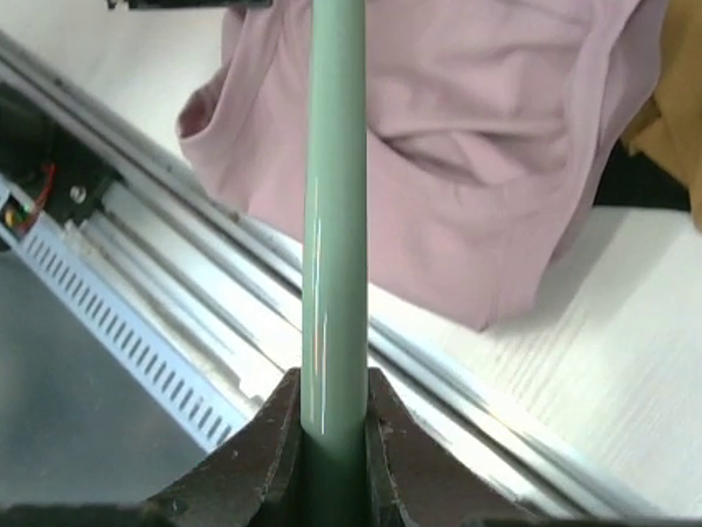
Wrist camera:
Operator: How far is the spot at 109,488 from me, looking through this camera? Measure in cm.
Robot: 49.1 centimetres
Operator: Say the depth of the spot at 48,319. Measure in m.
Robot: 0.557 metres
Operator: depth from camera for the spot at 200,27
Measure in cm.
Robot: 55.7 centimetres
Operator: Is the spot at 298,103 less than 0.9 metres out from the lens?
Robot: Yes
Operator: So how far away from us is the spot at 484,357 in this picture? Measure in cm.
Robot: 39.6 centimetres
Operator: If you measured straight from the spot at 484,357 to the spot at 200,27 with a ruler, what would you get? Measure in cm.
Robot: 37.1 centimetres
